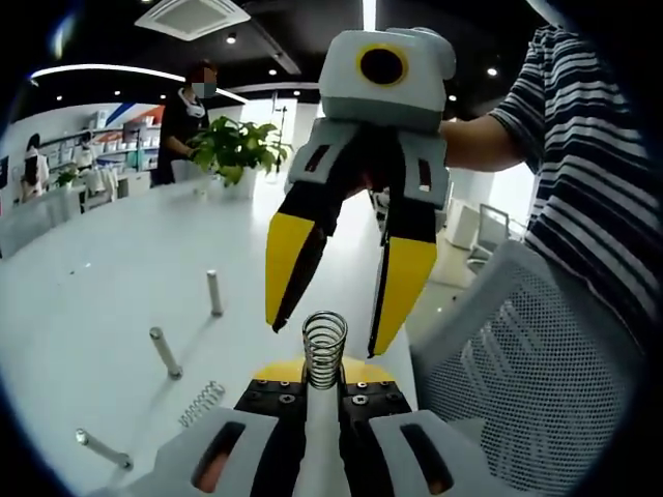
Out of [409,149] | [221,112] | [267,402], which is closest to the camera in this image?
[267,402]

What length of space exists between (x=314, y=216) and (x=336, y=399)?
15.7cm

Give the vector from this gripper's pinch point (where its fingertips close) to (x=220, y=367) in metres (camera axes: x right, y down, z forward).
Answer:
(-0.105, 0.045, 0.054)

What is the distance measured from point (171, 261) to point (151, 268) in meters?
0.040

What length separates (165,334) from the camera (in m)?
0.180

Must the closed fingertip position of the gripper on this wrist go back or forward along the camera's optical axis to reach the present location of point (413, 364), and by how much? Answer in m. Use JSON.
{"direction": "forward", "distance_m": 0.102}

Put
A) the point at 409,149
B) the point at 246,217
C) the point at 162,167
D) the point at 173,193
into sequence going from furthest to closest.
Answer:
the point at 162,167
the point at 173,193
the point at 246,217
the point at 409,149

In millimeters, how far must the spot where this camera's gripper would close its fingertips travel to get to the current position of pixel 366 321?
156

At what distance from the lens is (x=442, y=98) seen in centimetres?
8.8

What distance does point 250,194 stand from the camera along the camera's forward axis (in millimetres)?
776

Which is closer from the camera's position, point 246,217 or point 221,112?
point 246,217

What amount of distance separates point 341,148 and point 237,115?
5.951 metres

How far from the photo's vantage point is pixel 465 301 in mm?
192

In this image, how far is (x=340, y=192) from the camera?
0.353ft

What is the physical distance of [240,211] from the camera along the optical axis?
613 millimetres

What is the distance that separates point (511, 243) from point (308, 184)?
20.6cm

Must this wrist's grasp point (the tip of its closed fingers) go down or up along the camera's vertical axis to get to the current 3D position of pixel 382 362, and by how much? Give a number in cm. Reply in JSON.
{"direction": "down", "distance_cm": 5.2}

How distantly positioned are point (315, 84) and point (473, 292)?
5.497 metres

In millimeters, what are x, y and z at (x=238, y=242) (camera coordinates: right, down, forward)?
(-180, -28, 416)

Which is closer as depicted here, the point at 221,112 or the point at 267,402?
the point at 267,402

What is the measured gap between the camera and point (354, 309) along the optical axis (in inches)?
11.17

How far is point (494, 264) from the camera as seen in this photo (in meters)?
0.175

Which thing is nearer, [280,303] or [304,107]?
[280,303]

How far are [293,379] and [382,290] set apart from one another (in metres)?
0.055

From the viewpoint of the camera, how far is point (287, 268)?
0.085 meters

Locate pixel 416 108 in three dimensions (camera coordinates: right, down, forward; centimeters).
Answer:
(5.0, -8.4, 9.5)

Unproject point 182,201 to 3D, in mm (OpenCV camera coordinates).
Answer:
(-548, -209, 679)
